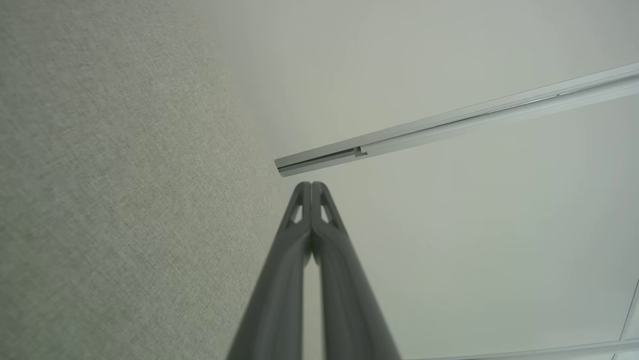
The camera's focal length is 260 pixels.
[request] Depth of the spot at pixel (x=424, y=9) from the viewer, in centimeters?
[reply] Approximately 54 cm
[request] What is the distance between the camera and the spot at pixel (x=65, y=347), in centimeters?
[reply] Approximately 11 cm
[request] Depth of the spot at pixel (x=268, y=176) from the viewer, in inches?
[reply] Approximately 15 in
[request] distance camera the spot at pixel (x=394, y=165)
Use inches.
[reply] Approximately 29 in
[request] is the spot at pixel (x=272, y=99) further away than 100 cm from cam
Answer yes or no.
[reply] No
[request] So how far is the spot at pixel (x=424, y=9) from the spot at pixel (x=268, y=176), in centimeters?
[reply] Approximately 50 cm
